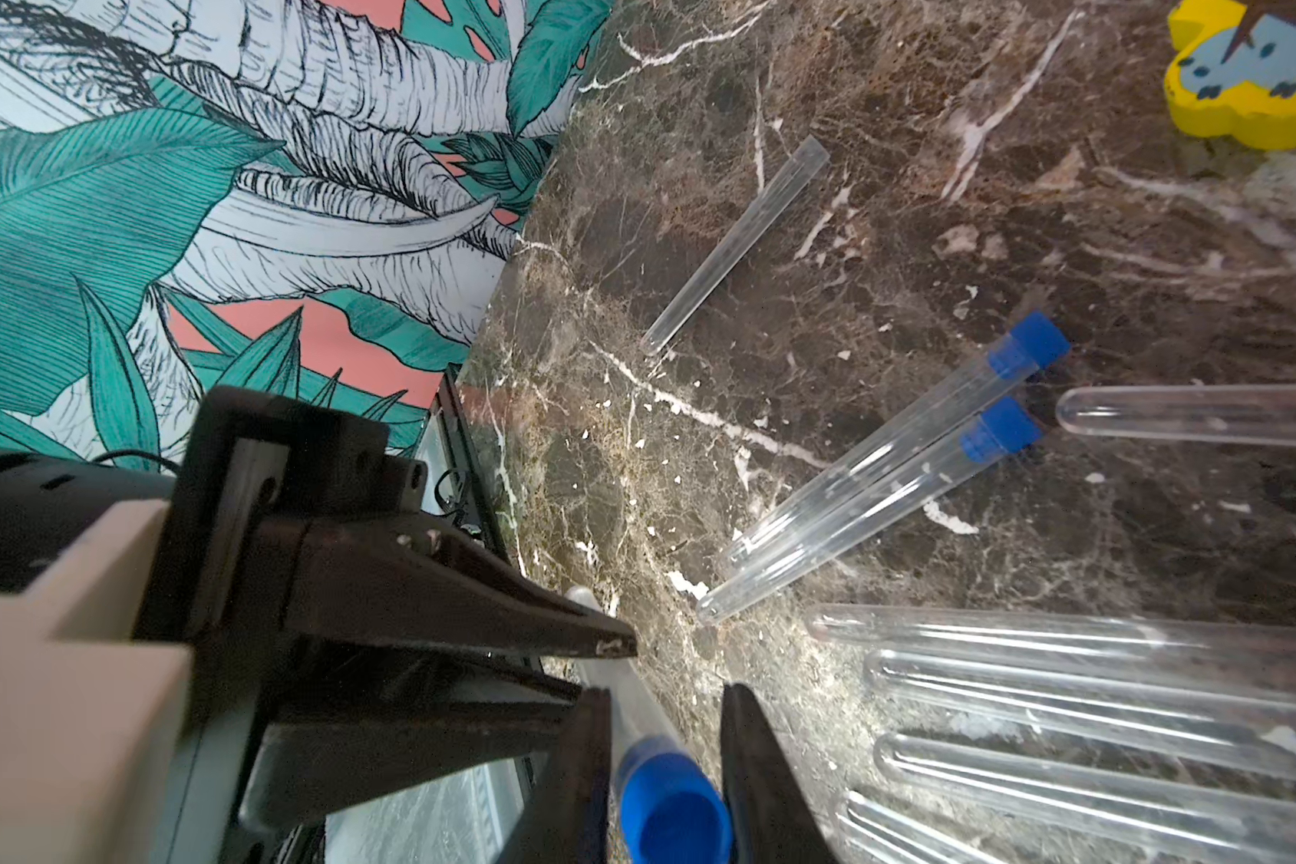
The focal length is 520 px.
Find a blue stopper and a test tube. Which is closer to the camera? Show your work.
Blue stopper: pixel (1005, 430), depth ~ 16.5 cm
Test tube: pixel (1261, 414), depth ~ 13.1 cm
Depths: 13.1 < 16.5
Closer: test tube
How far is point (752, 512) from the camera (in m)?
0.253
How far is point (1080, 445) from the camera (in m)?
0.161
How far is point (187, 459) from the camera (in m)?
0.107
